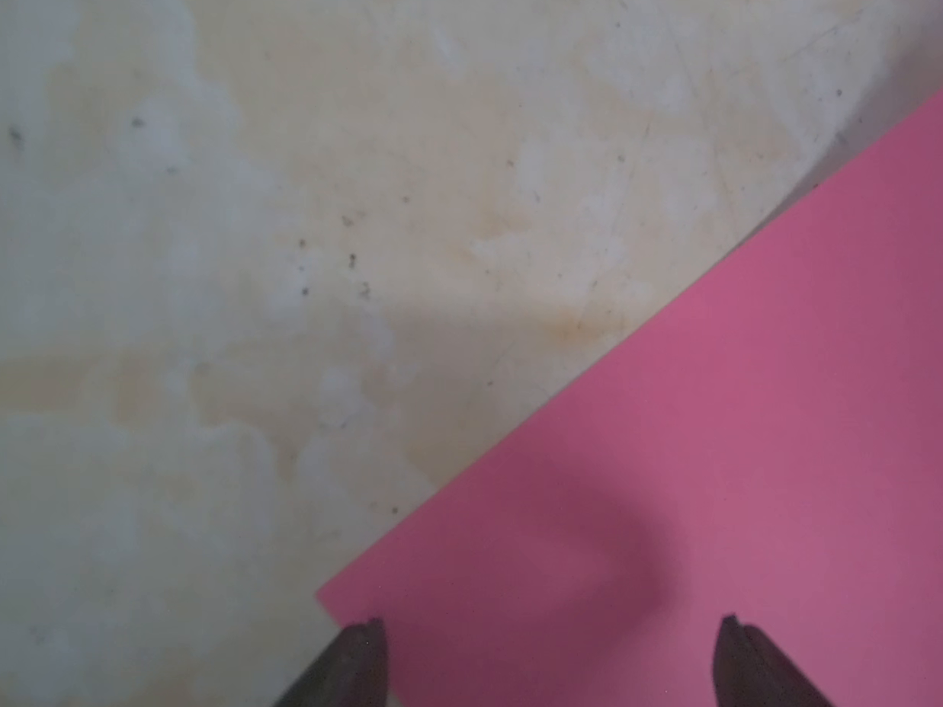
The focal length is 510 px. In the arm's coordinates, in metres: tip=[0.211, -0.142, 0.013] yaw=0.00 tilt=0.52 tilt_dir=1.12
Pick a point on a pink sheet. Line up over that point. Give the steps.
Pink sheet: at (912, 449)
Where the gripper would land: (529, 626)
Gap right in the image ≈ 0.088 m
Gap up in the image ≈ 0.028 m
Image right, in the arm's axes = (cos(yaw), sin(yaw)) = (cos(0.00), sin(0.00)) = (1.000, 0.000)
Image up, in the arm's axes = (-sin(yaw), cos(yaw)) = (0.000, 1.000)
Move = gap right × image right + gap up × image up = 0.088 × (1.000, 0.000) + 0.028 × (0.000, 1.000) = (0.088, 0.028) m
Goal = tip + move = (0.211, -0.142) + (0.088, 0.028) = (0.299, -0.114) m
Length of the move = √(0.088² + 0.028²) = 0.092 m
Lined up before the move (within 0.02 m)? 0.092 ≥ 0.02, so no
